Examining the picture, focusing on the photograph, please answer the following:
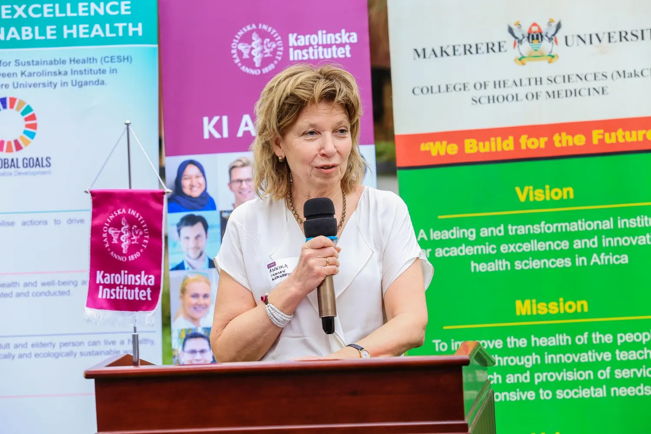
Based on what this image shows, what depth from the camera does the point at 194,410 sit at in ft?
10.4

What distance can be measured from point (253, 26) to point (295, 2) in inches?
10.7

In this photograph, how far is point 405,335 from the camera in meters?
3.86

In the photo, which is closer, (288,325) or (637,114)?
(288,325)

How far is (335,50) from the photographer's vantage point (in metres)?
7.64

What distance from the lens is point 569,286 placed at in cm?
741

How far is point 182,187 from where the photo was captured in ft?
25.0

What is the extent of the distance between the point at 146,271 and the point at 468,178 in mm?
1930

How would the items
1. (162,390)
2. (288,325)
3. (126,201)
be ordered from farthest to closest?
(126,201) > (288,325) > (162,390)

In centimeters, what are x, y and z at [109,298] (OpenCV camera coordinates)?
(-100, 38, 647)

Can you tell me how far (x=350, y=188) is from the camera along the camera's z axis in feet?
14.6

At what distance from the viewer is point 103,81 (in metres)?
7.82

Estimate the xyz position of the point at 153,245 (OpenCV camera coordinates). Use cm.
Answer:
(-83, 14, 670)

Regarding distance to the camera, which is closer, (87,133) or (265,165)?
(265,165)

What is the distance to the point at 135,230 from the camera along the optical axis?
674 cm

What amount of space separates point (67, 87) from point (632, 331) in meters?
3.38

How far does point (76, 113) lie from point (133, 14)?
643mm

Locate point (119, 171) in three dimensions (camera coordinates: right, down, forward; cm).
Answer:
(-113, -25, 768)

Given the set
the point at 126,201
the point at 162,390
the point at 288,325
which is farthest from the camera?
the point at 126,201

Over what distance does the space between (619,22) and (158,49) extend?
252 cm

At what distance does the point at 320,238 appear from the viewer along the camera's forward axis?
3660 millimetres

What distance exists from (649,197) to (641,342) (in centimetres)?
77
